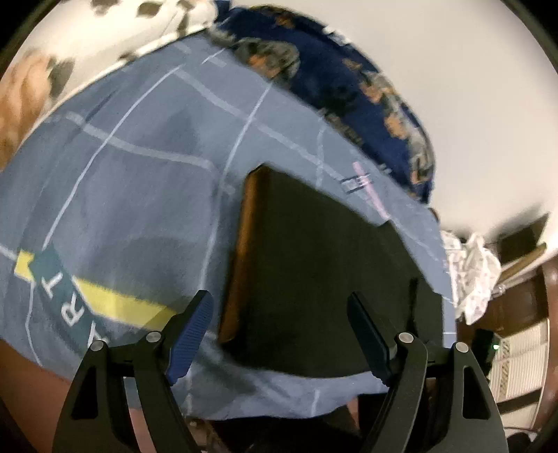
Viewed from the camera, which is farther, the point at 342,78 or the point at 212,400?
the point at 342,78

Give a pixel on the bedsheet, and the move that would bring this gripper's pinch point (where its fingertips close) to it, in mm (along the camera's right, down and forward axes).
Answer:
[139,174], offset (-112, -84, 9)

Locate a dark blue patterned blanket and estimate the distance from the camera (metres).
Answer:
(348,87), 0.342 metres

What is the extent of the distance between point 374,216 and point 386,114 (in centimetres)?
25.9

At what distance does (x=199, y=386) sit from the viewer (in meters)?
0.115

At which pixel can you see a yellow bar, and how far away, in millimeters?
(114, 302), 104 millimeters

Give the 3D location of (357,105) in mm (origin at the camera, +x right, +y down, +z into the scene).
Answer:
(161, -273, 366)

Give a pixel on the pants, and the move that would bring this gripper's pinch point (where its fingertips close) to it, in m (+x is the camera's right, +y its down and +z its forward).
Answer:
(314, 279), offset (0.029, 0.001, 0.044)

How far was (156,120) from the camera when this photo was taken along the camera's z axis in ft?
0.528

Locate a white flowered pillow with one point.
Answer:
(104, 42)

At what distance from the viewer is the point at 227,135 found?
0.698 ft

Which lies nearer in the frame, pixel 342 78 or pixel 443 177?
pixel 342 78

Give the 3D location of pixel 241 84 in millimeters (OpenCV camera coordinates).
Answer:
(-59, -234, 269)

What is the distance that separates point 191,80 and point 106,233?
0.728ft

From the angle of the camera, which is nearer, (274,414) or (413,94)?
(274,414)

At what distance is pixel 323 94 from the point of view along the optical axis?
0.351m

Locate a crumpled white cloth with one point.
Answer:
[474, 275]

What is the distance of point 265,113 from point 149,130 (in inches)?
6.94

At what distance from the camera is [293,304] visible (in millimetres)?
156

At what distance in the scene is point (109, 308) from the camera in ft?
0.327

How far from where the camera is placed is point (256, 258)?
5.79 inches

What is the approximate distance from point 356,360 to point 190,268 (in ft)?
0.618

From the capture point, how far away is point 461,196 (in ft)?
2.603
